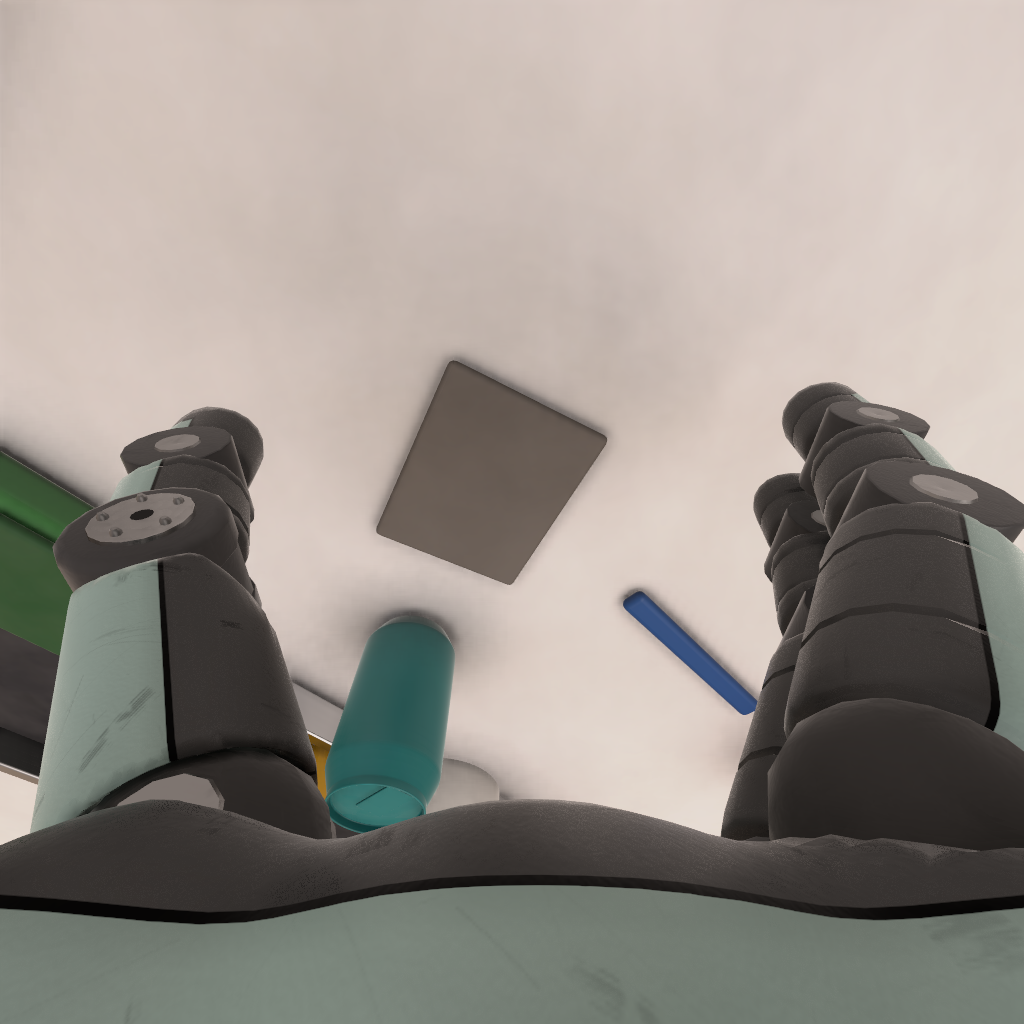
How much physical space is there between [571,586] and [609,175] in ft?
0.631

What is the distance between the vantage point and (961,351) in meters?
0.204

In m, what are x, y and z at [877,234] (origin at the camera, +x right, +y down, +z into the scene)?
(0.138, -0.105, 0.181)

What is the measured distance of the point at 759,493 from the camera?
16.0 cm

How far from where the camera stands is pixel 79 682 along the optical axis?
0.199ft

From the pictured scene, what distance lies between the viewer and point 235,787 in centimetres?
5.0

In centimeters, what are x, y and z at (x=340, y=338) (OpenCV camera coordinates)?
(-7.2, -7.3, 20.0)

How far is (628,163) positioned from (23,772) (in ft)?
1.654

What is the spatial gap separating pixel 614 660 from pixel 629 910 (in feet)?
0.973

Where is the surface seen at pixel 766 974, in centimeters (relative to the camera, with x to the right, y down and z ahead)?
(1.3, 2.3, 2.4)

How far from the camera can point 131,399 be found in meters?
0.214

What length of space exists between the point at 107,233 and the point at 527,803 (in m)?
0.244

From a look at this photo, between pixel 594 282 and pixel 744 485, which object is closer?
pixel 594 282

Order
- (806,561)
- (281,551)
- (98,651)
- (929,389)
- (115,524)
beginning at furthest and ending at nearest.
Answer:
(281,551)
(929,389)
(806,561)
(115,524)
(98,651)

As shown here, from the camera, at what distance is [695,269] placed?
0.187 meters

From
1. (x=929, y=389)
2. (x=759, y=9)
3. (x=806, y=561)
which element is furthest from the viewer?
(x=929, y=389)

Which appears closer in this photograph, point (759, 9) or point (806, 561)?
point (806, 561)

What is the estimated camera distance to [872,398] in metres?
0.215

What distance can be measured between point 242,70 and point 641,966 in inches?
9.13

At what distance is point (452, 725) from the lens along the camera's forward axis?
1.126 ft

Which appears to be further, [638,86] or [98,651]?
[638,86]

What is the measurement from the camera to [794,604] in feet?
0.367

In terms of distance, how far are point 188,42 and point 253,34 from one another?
0.021 metres
